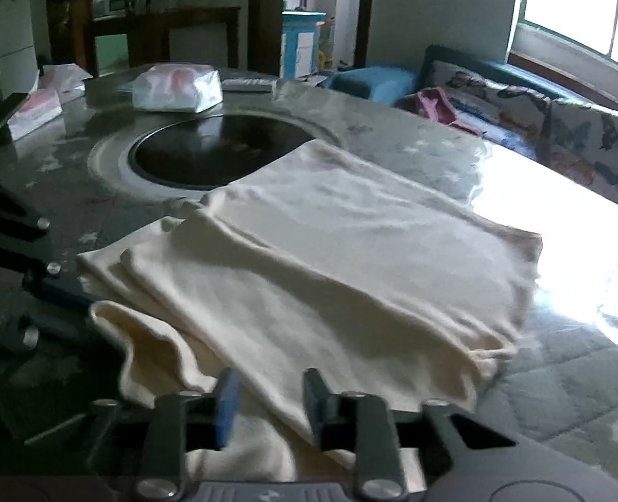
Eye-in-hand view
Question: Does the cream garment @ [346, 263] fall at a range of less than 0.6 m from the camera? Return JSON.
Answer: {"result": true}

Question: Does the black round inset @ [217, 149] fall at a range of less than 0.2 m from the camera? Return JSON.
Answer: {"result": false}

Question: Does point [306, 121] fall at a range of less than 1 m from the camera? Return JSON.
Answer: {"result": true}

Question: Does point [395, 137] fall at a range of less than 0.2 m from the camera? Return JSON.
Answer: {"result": false}

